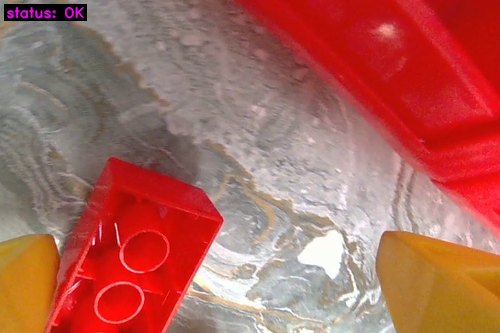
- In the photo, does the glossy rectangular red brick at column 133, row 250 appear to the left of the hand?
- yes
